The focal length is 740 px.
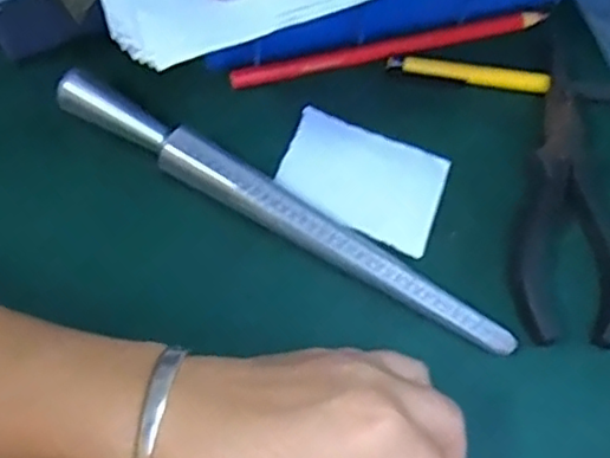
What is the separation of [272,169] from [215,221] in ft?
0.126

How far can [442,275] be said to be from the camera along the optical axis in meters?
0.353

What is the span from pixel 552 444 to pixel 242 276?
158 millimetres

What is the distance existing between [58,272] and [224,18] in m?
0.152

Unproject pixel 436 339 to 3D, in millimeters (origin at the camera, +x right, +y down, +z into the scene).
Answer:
(60, 50, 337)

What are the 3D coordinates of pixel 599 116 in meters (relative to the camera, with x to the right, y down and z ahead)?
(0.148, -0.056, 0.380)

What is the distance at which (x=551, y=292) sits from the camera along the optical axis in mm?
344

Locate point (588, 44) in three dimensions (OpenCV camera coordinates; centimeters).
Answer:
(14.6, -9.5, 39.2)

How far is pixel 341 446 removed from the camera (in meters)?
0.243

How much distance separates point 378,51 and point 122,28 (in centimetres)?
15.2

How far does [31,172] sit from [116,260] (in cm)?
6.3

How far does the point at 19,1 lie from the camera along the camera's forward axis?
12.84 inches

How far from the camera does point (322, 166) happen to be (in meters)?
0.365

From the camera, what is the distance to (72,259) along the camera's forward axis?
356 millimetres

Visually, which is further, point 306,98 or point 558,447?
point 306,98

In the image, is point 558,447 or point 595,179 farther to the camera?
point 595,179

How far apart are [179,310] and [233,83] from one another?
11.7 centimetres

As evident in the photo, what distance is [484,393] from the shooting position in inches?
12.93

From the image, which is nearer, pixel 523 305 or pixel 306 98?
pixel 523 305

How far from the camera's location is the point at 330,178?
0.364m

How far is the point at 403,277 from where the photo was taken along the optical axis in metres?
0.336
